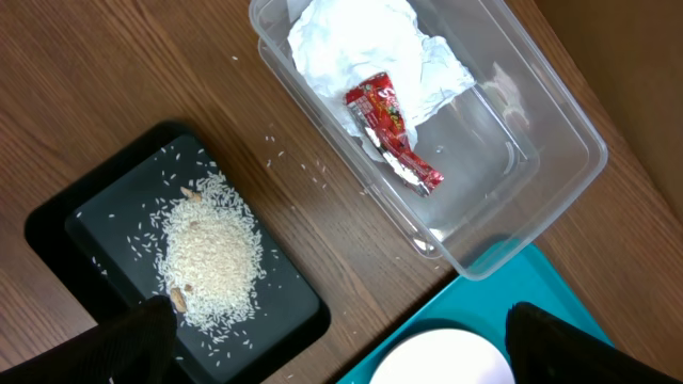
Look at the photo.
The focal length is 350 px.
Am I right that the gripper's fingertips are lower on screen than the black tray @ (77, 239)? Yes.
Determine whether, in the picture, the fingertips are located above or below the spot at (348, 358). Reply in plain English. The fingertips appear above the spot at (348, 358) in the picture.
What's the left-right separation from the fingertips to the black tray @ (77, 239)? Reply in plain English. To line the gripper up with the black tray @ (77, 239), it needs to move 28.1 cm left.
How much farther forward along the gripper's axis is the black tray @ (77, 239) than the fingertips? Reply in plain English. Only counting the approach direction, the black tray @ (77, 239) is forward of the fingertip plane by 23.2 cm.
